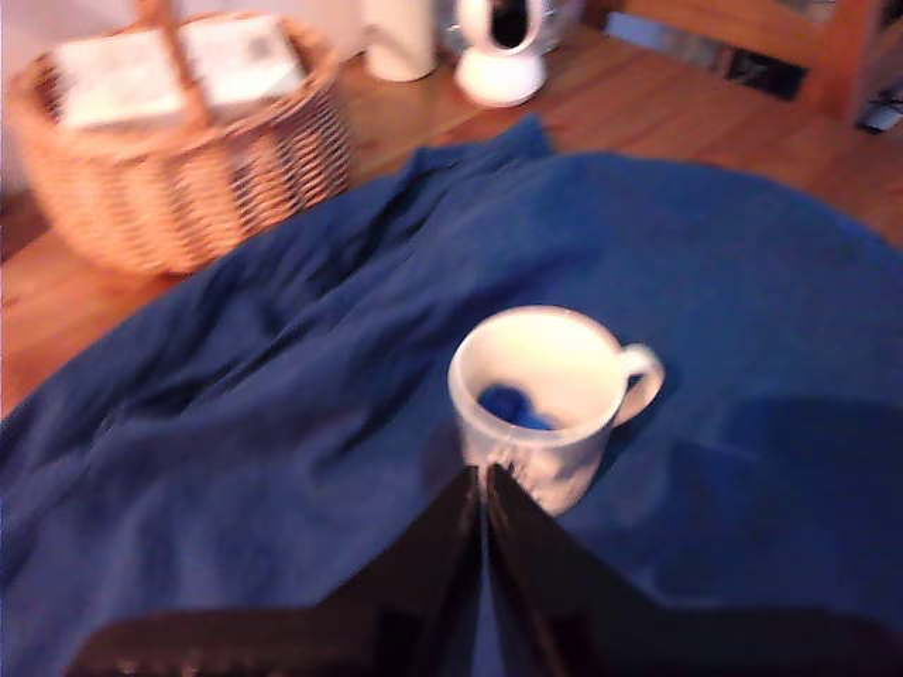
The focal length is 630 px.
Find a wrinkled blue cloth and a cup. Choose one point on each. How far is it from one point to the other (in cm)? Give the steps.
Wrinkled blue cloth: pixel (243, 443), depth ≈ 33.8 cm
Cup: pixel (546, 351), depth ≈ 33.3 cm
Gap in the image plane ≈ 16.7 cm
Depth gap = 33.8 − 33.3 = 0.5 cm
Distance = √(gap in the image plane² + depth gap²) = √(16.7² + 0.5²) = 16.7 cm
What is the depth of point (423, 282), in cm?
39.1
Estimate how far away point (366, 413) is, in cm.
35.6
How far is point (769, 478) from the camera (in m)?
0.344
